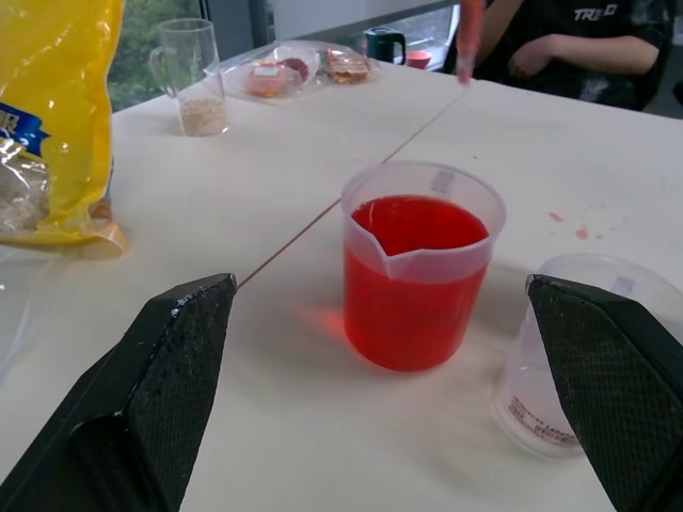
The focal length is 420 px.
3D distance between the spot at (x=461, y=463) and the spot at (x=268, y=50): 25.5 in.
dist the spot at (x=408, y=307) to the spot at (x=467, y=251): 1.8 in.
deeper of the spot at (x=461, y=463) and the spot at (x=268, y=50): The spot at (x=268, y=50).
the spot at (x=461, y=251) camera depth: 8.2 in.
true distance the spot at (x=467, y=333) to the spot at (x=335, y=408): 4.2 in.
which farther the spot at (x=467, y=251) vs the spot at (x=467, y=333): The spot at (x=467, y=333).
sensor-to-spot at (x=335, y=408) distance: 9.8 in.
